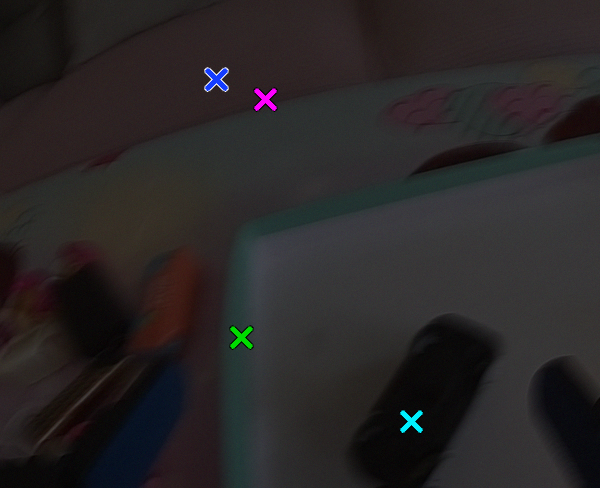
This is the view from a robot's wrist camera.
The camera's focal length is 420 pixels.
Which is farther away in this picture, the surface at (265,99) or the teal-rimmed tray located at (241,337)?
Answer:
surface at (265,99)
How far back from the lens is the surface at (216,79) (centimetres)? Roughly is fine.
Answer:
48
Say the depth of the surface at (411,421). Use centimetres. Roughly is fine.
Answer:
15
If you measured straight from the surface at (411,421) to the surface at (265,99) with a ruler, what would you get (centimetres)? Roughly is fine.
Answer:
37
